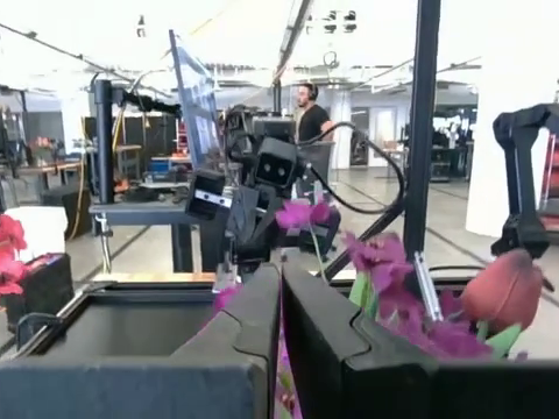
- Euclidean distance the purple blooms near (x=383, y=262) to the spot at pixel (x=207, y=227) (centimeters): 105.0
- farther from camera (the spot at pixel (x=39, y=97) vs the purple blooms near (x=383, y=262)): spot at pixel (x=39, y=97)
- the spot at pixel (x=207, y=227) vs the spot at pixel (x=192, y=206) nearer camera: spot at pixel (x=192, y=206)
